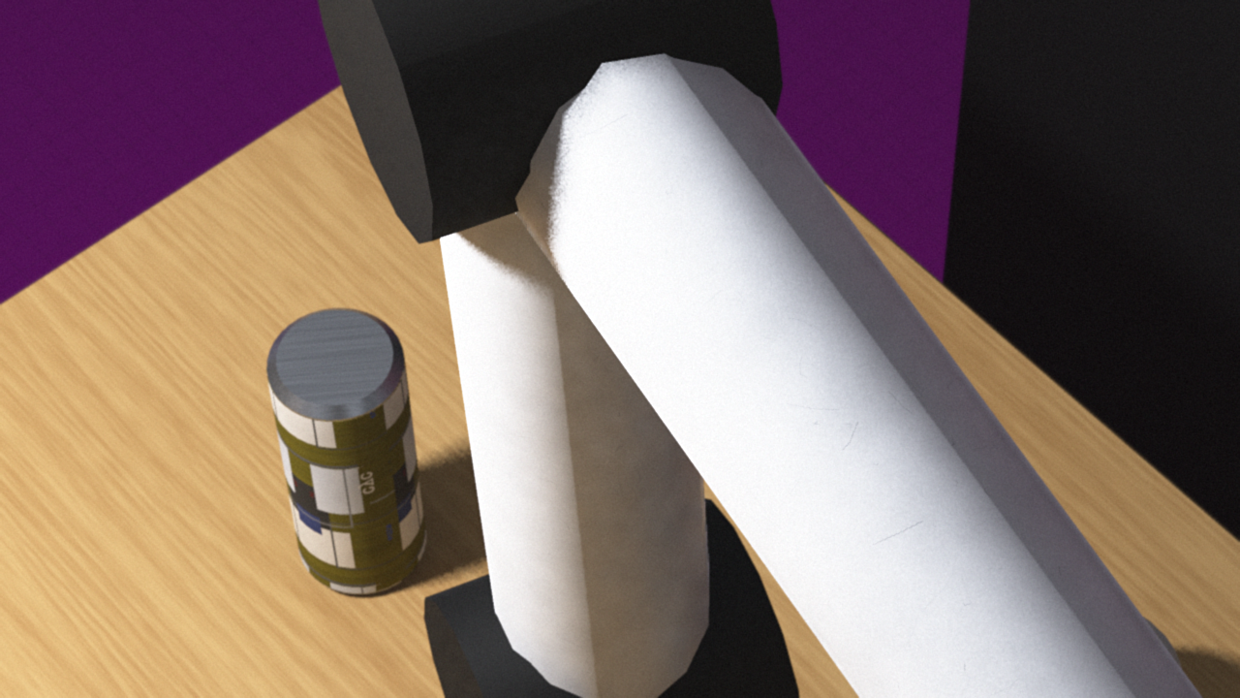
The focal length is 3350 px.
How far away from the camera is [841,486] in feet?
2.816

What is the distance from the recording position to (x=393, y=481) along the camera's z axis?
1319mm

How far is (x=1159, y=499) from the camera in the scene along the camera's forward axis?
4.582 feet

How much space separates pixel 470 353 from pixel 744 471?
14.9 cm

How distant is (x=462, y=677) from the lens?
1.130 m

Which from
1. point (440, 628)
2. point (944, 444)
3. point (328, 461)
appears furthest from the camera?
point (328, 461)

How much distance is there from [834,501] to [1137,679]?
3.50 inches

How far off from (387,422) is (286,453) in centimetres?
4.9

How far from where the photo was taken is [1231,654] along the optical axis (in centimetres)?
135.3

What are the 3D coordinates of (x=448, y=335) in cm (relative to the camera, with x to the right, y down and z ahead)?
(-7.5, -0.6, 145.3)

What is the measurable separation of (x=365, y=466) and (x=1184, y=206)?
2.349 ft

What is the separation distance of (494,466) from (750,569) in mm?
129

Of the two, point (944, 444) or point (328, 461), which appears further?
point (328, 461)

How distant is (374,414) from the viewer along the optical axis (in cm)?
127.6

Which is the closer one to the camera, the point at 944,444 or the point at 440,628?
the point at 944,444

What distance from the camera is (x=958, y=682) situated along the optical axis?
84.9 cm

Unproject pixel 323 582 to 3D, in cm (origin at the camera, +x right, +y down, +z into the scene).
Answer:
(-12.2, 9.5, 137.3)

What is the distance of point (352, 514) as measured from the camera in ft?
4.342

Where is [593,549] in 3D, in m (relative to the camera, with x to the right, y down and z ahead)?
(-0.008, 0.062, 1.044)

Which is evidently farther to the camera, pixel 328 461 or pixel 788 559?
pixel 328 461

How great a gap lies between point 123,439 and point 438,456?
13.5 cm

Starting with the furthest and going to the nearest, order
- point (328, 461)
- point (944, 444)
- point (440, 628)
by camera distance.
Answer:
1. point (328, 461)
2. point (440, 628)
3. point (944, 444)

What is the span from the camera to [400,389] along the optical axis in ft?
4.214
